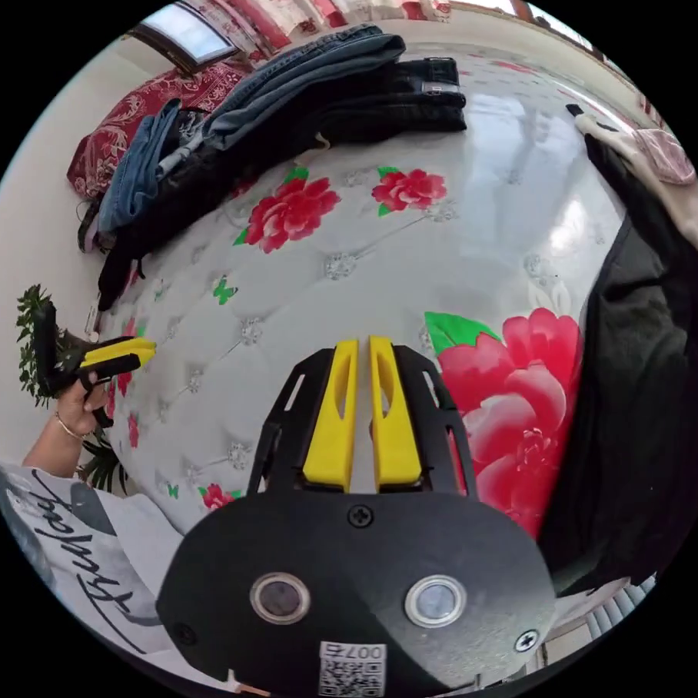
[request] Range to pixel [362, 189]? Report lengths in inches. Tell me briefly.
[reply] That's 8.4 in.
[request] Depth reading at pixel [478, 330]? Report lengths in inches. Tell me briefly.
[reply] Estimated at 5.8 in.
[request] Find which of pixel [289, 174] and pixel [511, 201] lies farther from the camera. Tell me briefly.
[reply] Farther: pixel [289, 174]
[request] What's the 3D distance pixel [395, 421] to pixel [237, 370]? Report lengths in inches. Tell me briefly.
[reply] The distance is about 7.9 in.
